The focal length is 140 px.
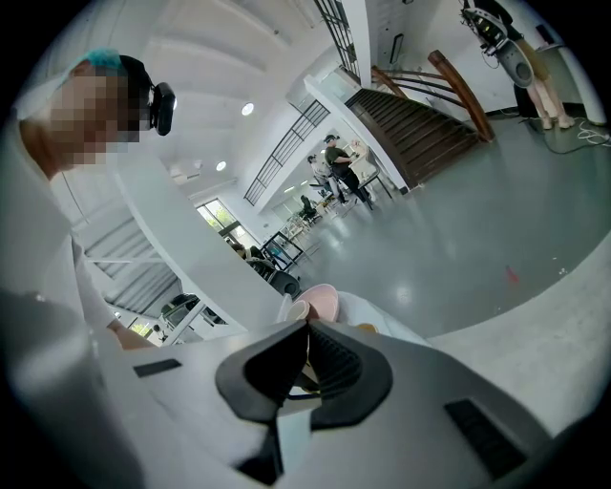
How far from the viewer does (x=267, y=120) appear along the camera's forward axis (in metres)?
4.364

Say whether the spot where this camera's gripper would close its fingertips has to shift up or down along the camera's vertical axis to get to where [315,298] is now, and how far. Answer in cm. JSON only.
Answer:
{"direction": "down", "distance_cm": 12.8}

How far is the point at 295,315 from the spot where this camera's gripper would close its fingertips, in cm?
32.6

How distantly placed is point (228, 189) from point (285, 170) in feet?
9.119

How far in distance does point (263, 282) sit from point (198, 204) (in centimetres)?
591.2

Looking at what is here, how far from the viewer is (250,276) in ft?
2.255

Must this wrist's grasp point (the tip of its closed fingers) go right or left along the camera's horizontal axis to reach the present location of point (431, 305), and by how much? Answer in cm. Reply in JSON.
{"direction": "right", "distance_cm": 67.5}

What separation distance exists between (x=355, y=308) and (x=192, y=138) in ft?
18.761

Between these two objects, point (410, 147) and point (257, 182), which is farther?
point (257, 182)

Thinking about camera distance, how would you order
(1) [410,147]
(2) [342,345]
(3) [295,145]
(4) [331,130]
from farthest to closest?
(3) [295,145] → (4) [331,130] → (1) [410,147] → (2) [342,345]

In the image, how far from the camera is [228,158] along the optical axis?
16.372ft

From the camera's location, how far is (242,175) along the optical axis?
577.2 cm

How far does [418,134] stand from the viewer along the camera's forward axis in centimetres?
158.7

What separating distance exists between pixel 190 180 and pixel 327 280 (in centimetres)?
595.5

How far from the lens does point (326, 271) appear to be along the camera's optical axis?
1.768 m

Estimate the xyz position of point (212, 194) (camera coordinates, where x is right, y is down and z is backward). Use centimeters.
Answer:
(-396.2, -215.8, -525.5)

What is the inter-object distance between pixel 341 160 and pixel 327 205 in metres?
2.135

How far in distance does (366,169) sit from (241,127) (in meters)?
5.048

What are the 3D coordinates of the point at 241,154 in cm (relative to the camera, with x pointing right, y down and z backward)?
(-279.1, -389.2, -523.3)

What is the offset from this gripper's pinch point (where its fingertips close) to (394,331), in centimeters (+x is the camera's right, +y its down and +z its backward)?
(18.5, 12.2, -13.4)

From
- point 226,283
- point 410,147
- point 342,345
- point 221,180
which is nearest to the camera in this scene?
point 342,345

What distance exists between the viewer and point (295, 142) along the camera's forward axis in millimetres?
4749

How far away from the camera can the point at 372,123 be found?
1329 mm

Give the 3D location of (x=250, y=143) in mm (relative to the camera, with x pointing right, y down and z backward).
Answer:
(-2273, -4136, -4925)

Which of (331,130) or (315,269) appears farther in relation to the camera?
(331,130)

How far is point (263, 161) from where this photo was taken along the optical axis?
530.9 centimetres

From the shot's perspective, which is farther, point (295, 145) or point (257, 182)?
point (257, 182)
